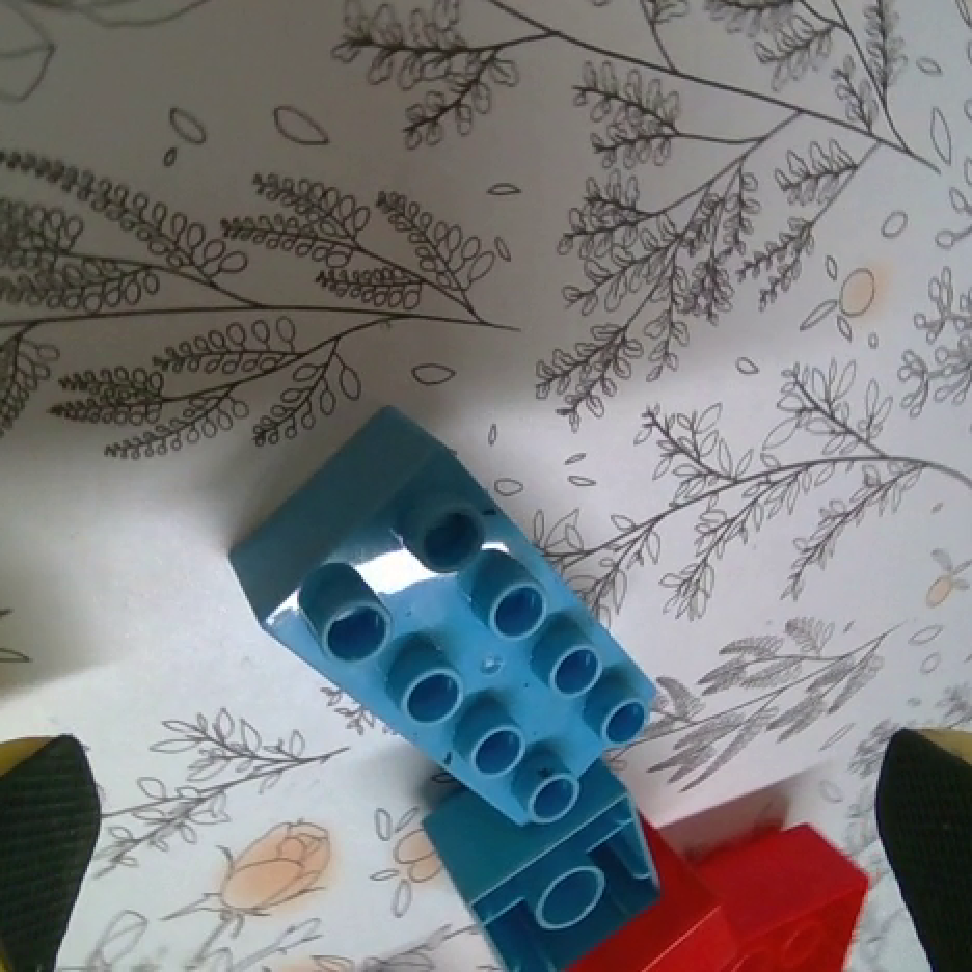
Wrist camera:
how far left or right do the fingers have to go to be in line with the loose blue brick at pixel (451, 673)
It's 0.4 cm to the left.
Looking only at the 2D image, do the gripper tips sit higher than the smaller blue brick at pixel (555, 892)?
Yes.
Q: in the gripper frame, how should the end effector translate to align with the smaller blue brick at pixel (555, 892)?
1.3 cm to the right and 5.2 cm down should do it.
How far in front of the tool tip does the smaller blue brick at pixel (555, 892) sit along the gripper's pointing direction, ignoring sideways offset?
2.3 cm or so.
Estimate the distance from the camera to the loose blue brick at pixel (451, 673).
That's 10.6 cm.
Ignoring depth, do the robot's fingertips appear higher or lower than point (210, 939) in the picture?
The robot's fingertips are higher in the picture.
